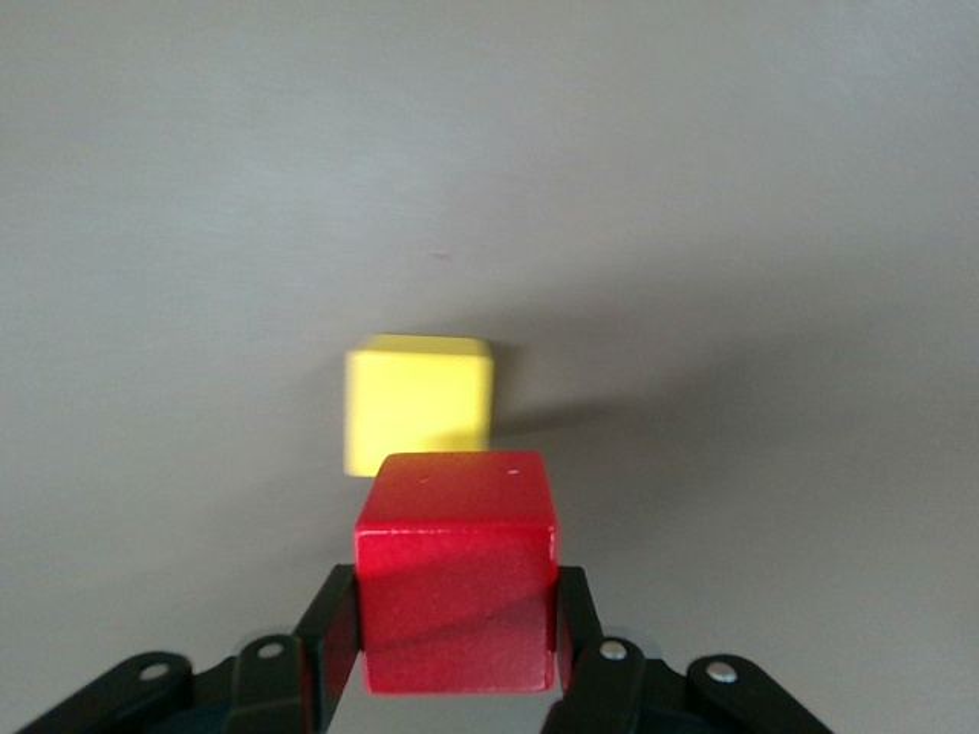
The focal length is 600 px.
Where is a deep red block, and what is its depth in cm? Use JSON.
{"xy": [458, 574], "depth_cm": 14.7}
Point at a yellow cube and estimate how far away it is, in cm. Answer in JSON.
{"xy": [418, 402], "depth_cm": 23.3}
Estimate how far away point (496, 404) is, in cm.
27.6
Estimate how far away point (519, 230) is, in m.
0.26
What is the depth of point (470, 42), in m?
0.24
